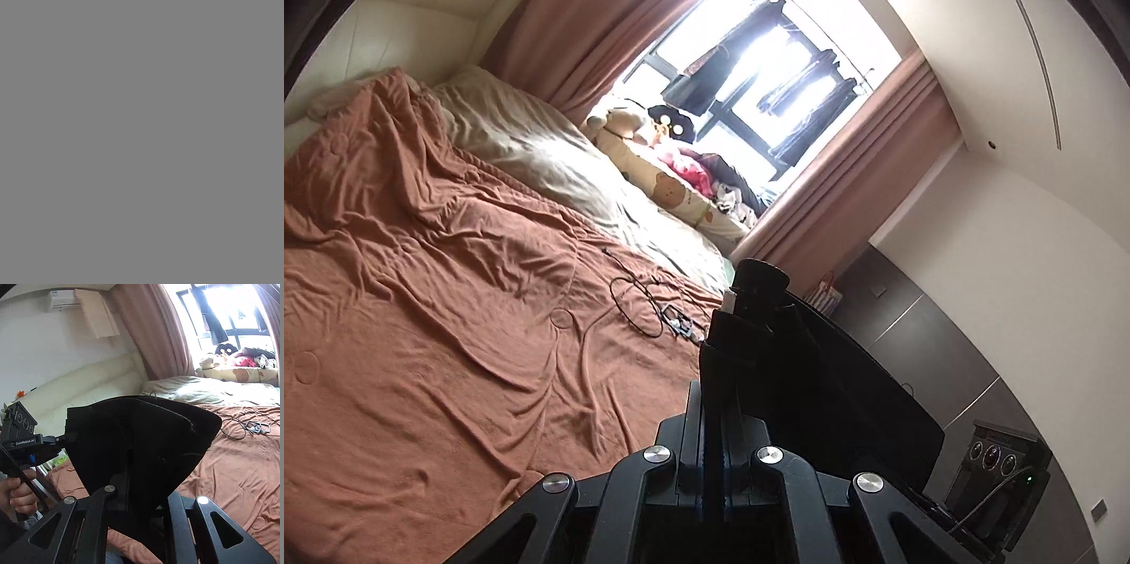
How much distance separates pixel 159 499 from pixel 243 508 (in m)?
0.439

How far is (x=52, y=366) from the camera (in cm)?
106.1

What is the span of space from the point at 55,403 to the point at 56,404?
10 mm

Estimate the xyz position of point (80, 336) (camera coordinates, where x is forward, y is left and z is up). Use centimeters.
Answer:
(123.4, 65.2, 99.6)

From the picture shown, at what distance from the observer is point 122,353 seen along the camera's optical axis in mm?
1708

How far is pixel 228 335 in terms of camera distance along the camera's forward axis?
139.1cm

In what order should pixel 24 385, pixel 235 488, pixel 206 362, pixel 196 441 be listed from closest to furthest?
1. pixel 196 441
2. pixel 235 488
3. pixel 24 385
4. pixel 206 362

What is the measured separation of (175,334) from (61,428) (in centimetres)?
150.6

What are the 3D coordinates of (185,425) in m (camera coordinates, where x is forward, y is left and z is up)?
(0.070, -0.024, -0.001)

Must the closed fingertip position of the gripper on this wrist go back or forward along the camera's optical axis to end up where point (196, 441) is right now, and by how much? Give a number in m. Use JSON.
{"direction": "back", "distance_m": 0.058}

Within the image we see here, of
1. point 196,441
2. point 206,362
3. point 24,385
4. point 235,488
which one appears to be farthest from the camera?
point 206,362

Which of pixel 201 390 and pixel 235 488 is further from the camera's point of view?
pixel 201 390

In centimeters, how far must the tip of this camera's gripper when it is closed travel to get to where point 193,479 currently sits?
43.9

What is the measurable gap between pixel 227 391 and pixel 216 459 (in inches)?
32.26

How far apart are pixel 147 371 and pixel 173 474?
1.942 m

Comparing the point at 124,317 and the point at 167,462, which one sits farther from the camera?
the point at 124,317

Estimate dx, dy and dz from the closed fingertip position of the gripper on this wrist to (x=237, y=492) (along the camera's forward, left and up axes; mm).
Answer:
(222, -344, -188)

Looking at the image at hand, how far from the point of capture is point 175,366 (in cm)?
155.6

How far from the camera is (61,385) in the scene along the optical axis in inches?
42.82

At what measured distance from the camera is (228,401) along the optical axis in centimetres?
88.4

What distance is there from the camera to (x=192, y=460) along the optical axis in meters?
0.071

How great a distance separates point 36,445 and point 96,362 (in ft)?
5.030

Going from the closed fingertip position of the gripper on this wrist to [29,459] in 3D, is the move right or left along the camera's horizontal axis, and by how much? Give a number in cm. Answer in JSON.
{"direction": "left", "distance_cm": 13.1}

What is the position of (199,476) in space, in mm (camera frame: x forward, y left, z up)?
(481, -235, -204)

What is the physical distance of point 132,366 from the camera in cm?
179.8

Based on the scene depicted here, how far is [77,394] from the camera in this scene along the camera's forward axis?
117.4cm
